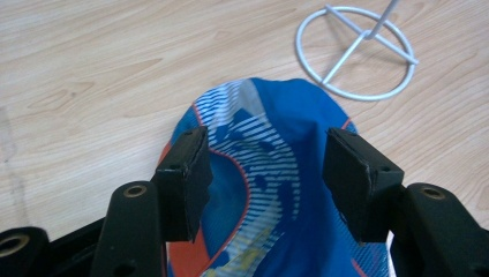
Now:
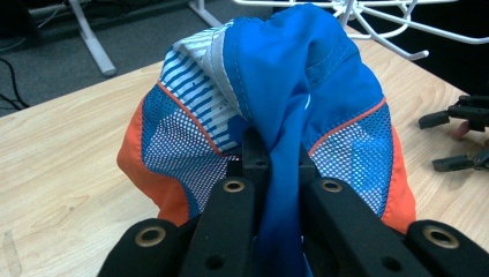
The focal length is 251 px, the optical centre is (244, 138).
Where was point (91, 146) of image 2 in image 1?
[102, 26]
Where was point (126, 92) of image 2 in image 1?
out of view
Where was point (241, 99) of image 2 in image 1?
moved
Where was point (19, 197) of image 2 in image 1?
[16, 73]
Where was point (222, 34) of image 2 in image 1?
moved
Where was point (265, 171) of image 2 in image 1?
moved
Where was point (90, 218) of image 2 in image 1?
[93, 108]
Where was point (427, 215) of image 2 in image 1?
out of view
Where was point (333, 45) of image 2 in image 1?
moved
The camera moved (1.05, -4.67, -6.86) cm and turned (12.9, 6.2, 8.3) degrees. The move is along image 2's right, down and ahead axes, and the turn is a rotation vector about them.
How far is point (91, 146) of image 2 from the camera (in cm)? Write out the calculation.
In image 1: (102, 26)
Lens distortion: small
With the camera's turn undone = (102, 26) rotated by (-12.9, -6.2, -8.3) degrees = (63, 106)
Disparity in y = 106 - 146 = -40 px
Pixels from centre = 106 - 138 = -32 px
Depth = (focal length × move down - pixels from centre × move ahead) / disparity = (251 × (-4.67) - (-32) × (-6.86)) / (-40) = (-1172.17 - 219.52) / (-40) = -1391.69 / (-40) = 34.8 cm
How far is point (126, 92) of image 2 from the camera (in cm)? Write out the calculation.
In image 1: out of view, so can't triangulate
Depth ≈ 41.5 cm
